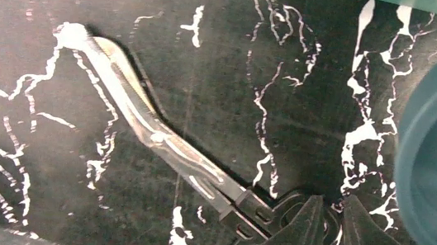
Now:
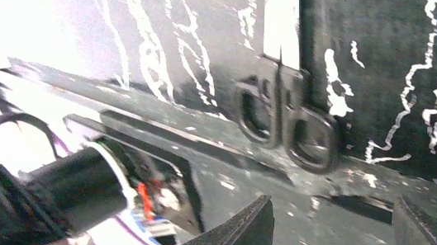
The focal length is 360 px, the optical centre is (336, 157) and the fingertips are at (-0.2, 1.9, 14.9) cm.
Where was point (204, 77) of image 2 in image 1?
[19, 200]
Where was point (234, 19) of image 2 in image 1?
[78, 163]
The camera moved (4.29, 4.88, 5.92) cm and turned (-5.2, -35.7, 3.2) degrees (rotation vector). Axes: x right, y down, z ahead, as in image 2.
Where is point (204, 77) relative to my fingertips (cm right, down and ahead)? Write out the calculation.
Same point in image 1: (19, 200)
Lens distortion: small
Without the rotation = (19, 200) rotated by (5.2, 35.7, -3.2) degrees = (302, 168)
Shift in x = 302 − 204 = 98 px
Pixels from centre = 302 − 336 = -34 px
Depth = (focal length × move right − pixels from centre × move ahead) ÷ shift = (360 × 4.29 − (-34) × 5.92) ÷ 98 = (1544.4 − (-201.28)) ÷ 98 = 1745.68 ÷ 98 = 17.8 cm
Right of the camera = (x − centre x) × depth ÷ focal length = (204 − 336) × 17.8 ÷ 360 = -6.5 cm
Down from the camera = (y − centre y) × depth ÷ focal length = (77 − 157) × 17.8 ÷ 360 = -4.0 cm
Offset = (right, down, depth) − fingertips = (-6.5, -4.0, 17.8) − (-0.2, 1.9, 14.9) = (-6.3, -5.9, 2.9) cm
Is that point where the fingertips would close? no
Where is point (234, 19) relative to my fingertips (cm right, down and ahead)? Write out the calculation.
Same point in image 1: (78, 163)
Lens distortion: small
Without the rotation = (78, 163) rotated by (5.2, 35.7, -3.2) degrees = (336, 137)
Shift in y = 137 − 19 = 118 px
Pixels from centre = 137 − 157 = -20 px
Depth = (focal length × move down − pixels from centre × move ahead) ÷ shift = (360 × 4.88 − (-20) × 5.92) ÷ 118 = (1756.8 − (-118.4)) ÷ 118 = 1875.2 ÷ 118 = 15.9 cm
Right of the camera = (x − centre x) × depth ÷ focal length = (234 − 336) × 15.9 ÷ 360 = -4.5 cm
Down from the camera = (y − centre y) × depth ÷ focal length = (19 − 157) × 15.9 ÷ 360 = -6.1 cm
Offset = (right, down, depth) − fingertips = (-4.5, -6.1, 15.9) − (-0.2, 1.9, 14.9) = (-4.3, -8.0, 1.0) cm
Is that point where the fingertips would close? no
